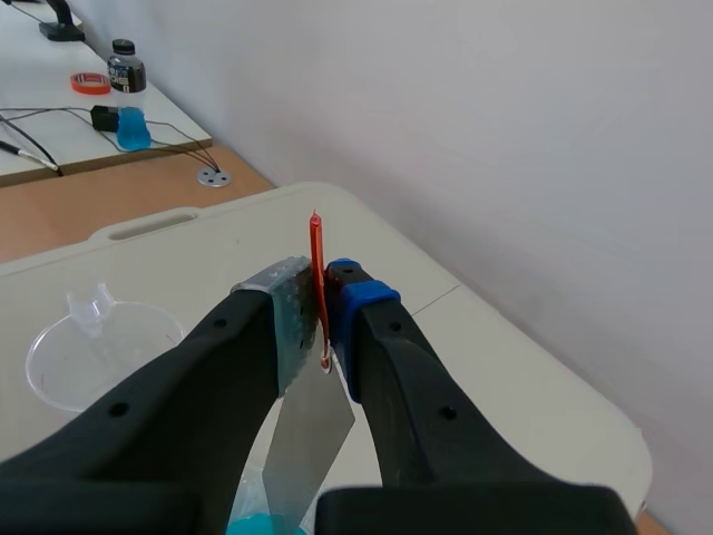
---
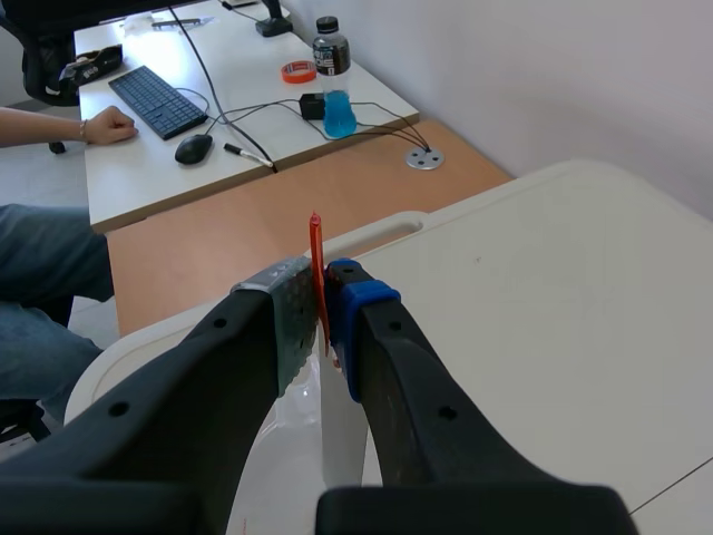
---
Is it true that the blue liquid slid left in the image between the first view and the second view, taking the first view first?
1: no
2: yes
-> 1
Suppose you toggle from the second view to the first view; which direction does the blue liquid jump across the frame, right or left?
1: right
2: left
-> 2
